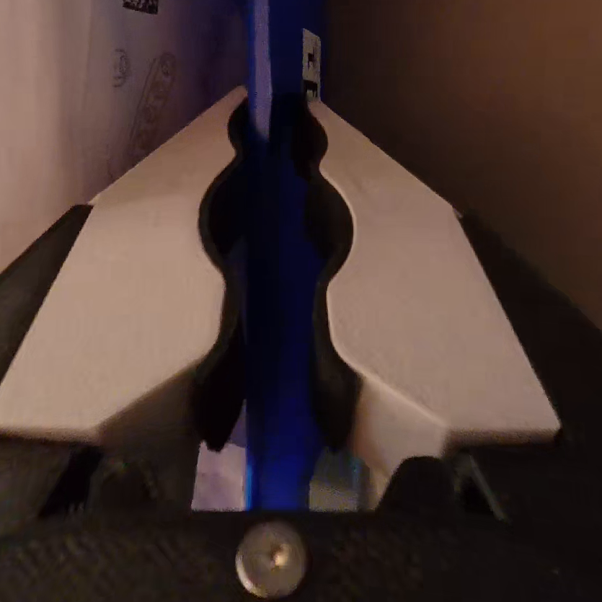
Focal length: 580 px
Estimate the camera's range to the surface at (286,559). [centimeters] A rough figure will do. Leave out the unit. 6
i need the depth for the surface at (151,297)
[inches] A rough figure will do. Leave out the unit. 3
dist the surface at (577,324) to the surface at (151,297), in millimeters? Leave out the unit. 57
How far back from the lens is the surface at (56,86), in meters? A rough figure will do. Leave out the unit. 0.10
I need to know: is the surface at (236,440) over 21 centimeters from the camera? No.
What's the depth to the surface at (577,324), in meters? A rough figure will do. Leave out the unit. 0.08
